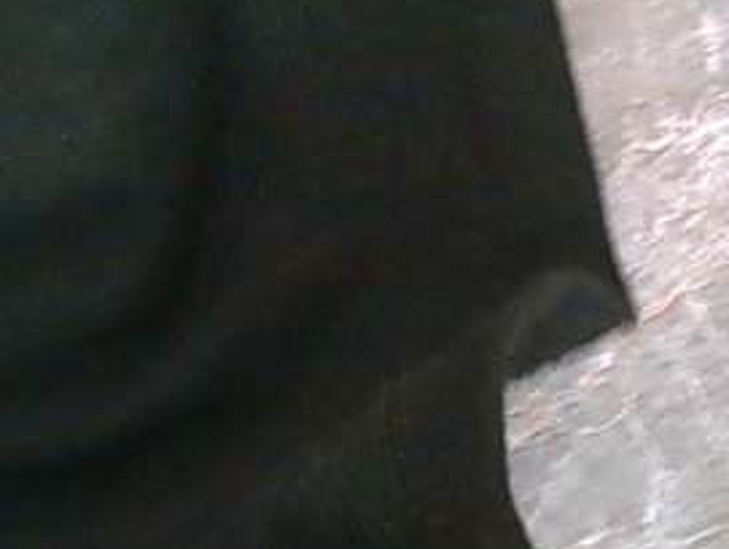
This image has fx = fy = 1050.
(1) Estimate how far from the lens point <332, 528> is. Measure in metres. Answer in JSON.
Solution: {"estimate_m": 0.210}
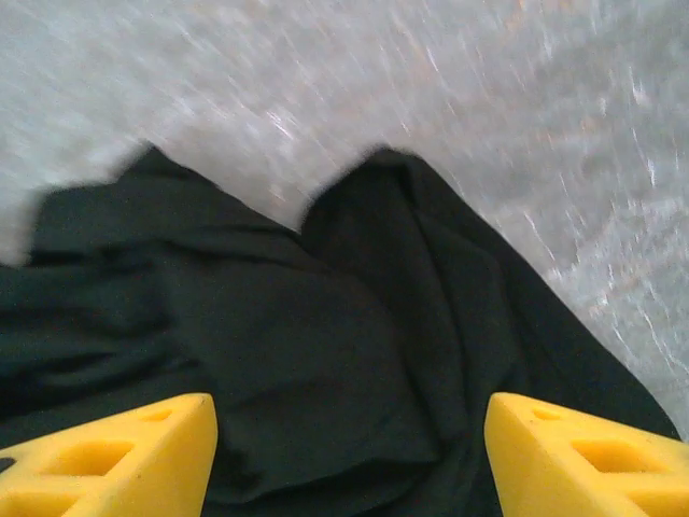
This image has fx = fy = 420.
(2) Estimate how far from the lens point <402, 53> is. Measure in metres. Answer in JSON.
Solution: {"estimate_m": 0.236}
